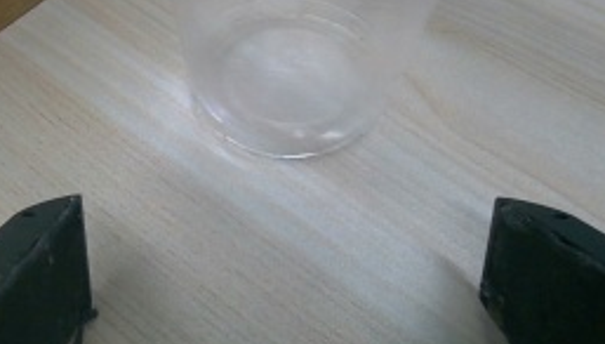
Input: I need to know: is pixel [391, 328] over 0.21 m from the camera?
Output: no
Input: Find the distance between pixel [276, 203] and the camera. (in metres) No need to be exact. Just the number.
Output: 0.12
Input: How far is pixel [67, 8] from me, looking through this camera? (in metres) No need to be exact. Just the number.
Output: 0.14
